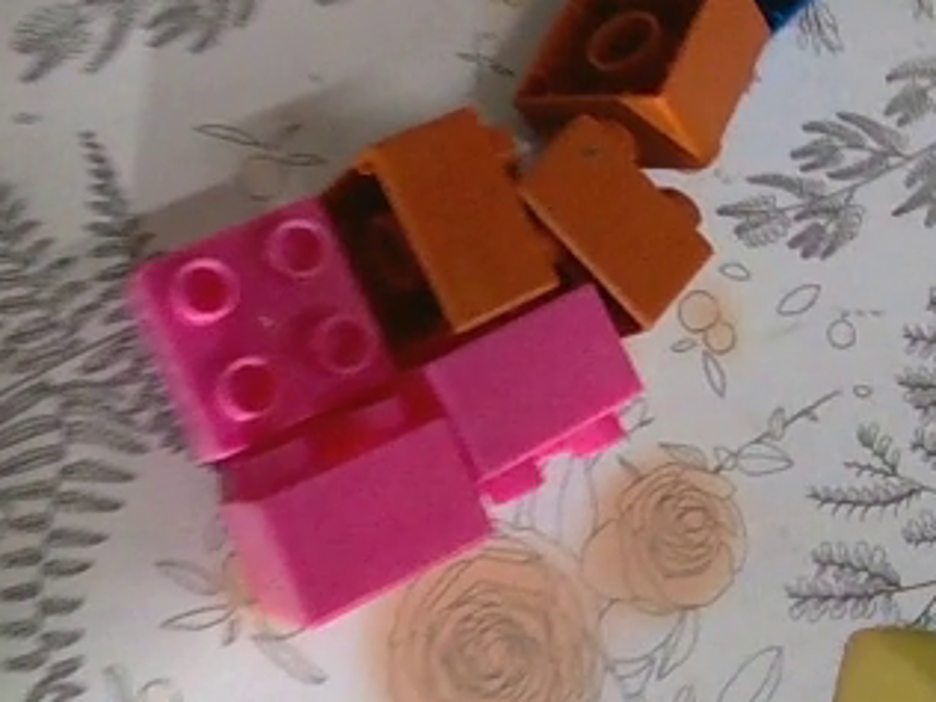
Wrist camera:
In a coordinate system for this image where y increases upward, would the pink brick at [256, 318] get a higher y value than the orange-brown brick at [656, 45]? no
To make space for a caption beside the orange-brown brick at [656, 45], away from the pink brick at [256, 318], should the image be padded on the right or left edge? right
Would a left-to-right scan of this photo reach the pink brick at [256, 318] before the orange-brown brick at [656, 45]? yes
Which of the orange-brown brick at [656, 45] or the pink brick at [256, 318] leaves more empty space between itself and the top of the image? the pink brick
